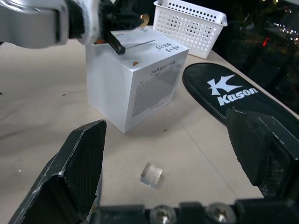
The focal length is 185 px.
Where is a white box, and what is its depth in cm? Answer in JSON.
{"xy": [136, 86], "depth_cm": 29.4}
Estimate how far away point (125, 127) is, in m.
0.349
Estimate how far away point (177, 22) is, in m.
0.603
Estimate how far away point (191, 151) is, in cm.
37.3
